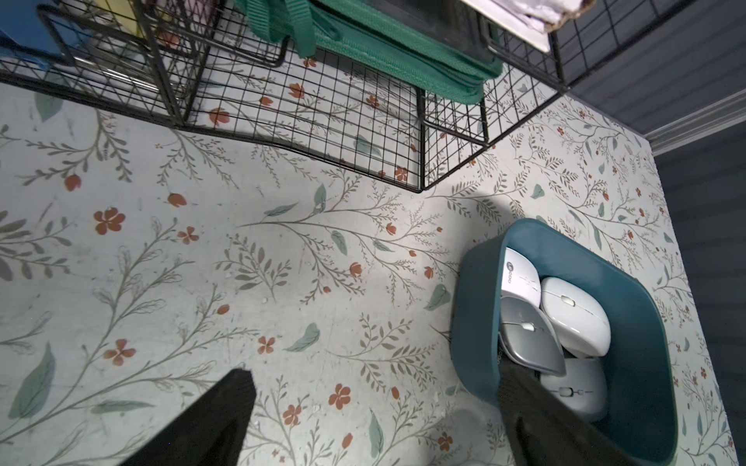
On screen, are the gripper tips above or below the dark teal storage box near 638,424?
above

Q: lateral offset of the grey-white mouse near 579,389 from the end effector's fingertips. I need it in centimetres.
right 21.2

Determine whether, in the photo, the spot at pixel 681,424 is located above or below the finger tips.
below

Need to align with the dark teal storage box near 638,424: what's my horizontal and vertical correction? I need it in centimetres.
right 27.0, down 19.2

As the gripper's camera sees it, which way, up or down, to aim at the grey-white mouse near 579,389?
down

